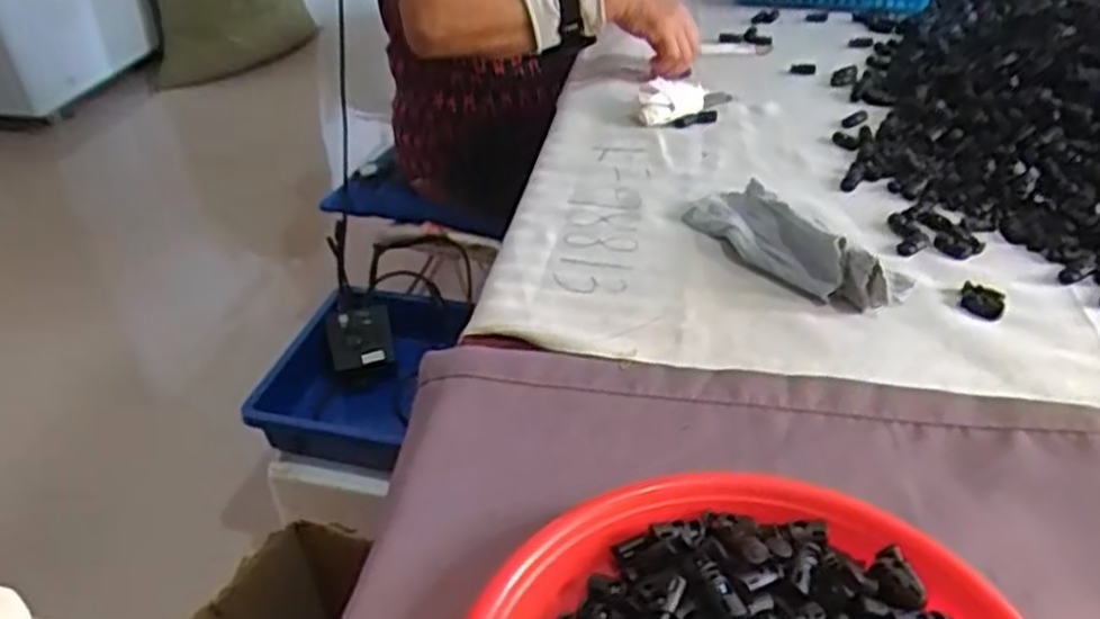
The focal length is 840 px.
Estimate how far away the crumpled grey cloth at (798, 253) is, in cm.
64.0
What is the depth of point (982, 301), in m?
0.58
